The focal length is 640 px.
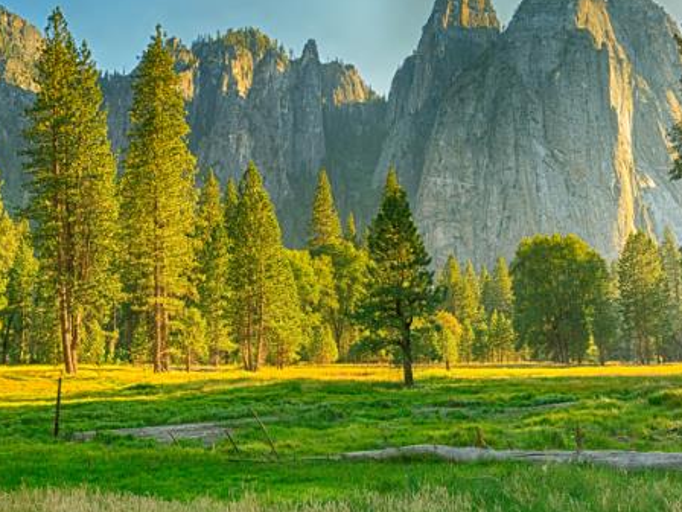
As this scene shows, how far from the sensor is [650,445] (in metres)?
16.1

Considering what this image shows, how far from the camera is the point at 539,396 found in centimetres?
3284

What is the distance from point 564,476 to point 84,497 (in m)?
7.08

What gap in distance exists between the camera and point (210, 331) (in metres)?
60.5

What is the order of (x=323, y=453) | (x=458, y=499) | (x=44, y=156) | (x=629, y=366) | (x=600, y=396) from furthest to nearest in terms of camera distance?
(x=629, y=366) → (x=44, y=156) → (x=600, y=396) → (x=323, y=453) → (x=458, y=499)

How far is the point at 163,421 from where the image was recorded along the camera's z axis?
2432 centimetres

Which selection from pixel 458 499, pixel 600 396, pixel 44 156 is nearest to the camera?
pixel 458 499

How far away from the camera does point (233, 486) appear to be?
39.7 ft

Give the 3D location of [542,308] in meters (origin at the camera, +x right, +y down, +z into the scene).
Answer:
(25.04, 6.48, 79.33)

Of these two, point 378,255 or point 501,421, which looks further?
point 378,255

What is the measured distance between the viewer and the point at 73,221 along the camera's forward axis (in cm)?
4026

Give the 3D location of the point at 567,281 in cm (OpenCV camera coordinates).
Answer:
(2770, 305, 7820)

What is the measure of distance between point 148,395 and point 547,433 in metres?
21.2

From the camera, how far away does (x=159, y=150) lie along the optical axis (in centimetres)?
4577

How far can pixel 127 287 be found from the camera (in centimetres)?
6687

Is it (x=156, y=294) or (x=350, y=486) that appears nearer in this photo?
(x=350, y=486)

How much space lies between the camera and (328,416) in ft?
84.8

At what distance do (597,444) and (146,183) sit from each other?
36836 millimetres

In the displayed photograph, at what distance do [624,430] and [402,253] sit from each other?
2194cm

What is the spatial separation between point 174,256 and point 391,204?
16677 millimetres

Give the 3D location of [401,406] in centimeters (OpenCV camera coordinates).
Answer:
(277, 689, 2965)

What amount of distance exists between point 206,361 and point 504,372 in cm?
3805

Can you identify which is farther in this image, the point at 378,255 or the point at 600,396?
the point at 378,255
